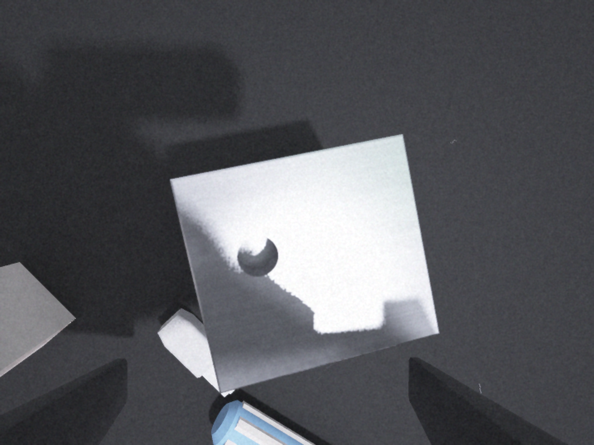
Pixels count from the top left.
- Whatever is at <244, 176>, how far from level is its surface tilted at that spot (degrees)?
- 0°.
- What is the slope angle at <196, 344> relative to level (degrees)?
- 0°.
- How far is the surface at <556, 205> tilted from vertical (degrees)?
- 90°.
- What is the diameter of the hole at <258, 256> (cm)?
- 1cm.
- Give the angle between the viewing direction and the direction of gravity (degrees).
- 9°.
